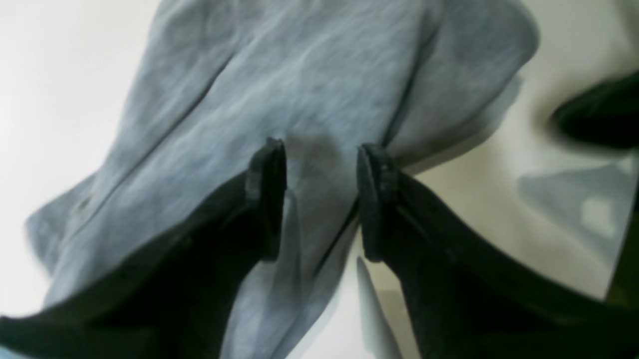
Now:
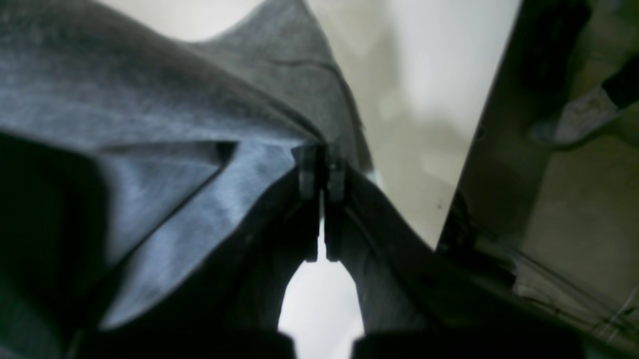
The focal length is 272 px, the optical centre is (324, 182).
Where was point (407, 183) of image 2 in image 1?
[589, 273]
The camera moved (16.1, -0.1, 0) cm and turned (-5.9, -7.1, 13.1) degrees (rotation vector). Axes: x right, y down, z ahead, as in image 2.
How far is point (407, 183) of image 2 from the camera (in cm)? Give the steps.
Same point in image 1: (589, 273)
Lens distortion: small
With the camera's turn undone = (589, 273) rotated by (5.9, 7.1, -13.1) degrees = (671, 180)
Parallax in x = 671 − 407 = 264 px
Pixels from centre = 671 − 324 = 347 px
Depth = (focal length × move right − pixels from centre × move ahead) ÷ parallax = (272 × 16.1 − 347 × 0) ÷ 264 = (4379.2 − 0) ÷ 264 = 4379.2 ÷ 264 = 16.6 cm
